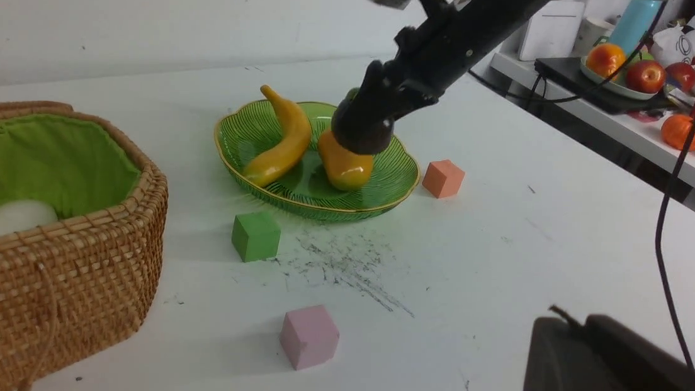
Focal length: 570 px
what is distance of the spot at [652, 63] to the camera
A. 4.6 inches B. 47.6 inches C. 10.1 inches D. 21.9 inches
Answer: B.
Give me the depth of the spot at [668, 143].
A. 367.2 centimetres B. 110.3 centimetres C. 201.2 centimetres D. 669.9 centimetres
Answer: B.
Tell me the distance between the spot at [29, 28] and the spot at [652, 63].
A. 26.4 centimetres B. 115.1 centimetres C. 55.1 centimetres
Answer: B.
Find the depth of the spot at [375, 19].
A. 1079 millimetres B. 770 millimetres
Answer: A.
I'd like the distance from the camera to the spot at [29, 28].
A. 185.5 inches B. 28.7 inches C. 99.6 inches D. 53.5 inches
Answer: B.
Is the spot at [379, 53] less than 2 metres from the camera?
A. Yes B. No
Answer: A.
